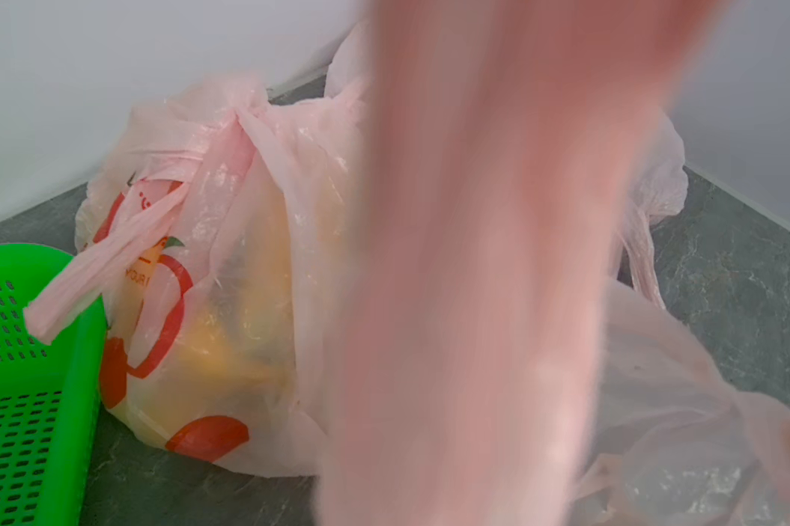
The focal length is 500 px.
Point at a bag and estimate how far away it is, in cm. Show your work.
Pixel: (218, 194)
Edges: (166, 448), (207, 81)
Span in the image = sqrt((207 - 166)**2 + (448 - 81)**2) = 369 px
Actual span ~ 21.2 cm
Distance from the camera = focal length * actual span / span in the image = 500 * 21.2 / 369 = 28.7 cm
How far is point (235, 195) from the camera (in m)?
0.296
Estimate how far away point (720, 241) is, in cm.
48.1
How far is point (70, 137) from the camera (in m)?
0.478
